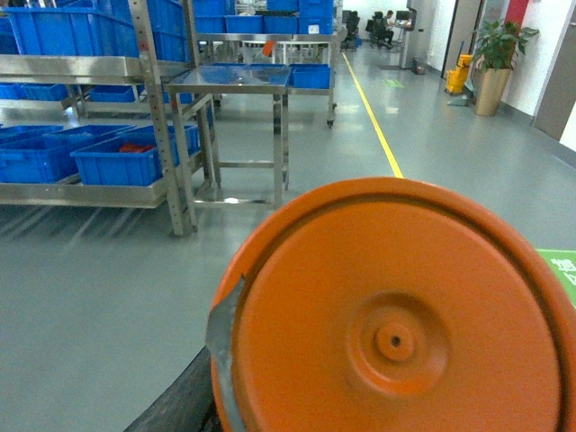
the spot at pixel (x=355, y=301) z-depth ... 3.2 in
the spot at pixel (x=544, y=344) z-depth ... 2.7 in
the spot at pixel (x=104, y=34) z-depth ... 54.8 in
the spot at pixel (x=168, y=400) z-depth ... 2.8 in
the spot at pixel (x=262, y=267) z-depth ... 3.1 in
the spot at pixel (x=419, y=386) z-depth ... 3.0 in
